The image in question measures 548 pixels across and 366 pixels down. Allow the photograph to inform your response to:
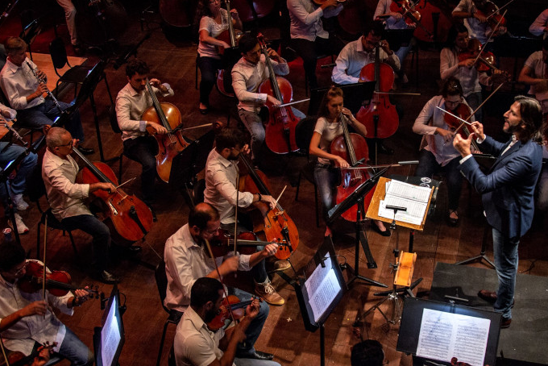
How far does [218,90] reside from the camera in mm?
7809

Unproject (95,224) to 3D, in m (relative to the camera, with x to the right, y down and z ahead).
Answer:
(-1.50, 0.35, 5.45)

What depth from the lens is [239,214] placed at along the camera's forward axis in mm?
5410

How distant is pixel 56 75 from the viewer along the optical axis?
829 centimetres

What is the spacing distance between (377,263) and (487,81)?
249cm

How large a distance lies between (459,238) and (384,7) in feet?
10.2

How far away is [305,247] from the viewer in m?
6.02

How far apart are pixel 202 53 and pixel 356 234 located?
321 centimetres

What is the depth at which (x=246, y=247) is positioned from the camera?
16.1ft

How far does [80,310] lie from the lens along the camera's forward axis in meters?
5.46

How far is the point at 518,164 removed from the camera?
4207 mm

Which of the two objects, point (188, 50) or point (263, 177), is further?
point (188, 50)

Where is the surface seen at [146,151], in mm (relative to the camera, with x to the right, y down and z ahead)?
(-1231, -306, 6265)

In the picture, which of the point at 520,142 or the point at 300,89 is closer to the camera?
the point at 520,142

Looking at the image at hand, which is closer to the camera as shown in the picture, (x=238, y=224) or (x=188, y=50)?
(x=238, y=224)

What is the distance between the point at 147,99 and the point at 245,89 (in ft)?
3.18

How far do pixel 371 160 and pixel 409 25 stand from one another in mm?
2022

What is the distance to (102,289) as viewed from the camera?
18.5ft

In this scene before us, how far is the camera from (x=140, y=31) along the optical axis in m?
9.33

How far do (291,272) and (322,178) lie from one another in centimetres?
91

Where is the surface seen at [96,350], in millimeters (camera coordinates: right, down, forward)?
(-1059, 998, 3864)

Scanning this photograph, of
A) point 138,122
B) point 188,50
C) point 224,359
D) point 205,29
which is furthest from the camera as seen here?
point 188,50

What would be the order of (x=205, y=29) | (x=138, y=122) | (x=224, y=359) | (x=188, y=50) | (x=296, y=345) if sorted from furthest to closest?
(x=188, y=50) > (x=205, y=29) > (x=138, y=122) > (x=296, y=345) > (x=224, y=359)
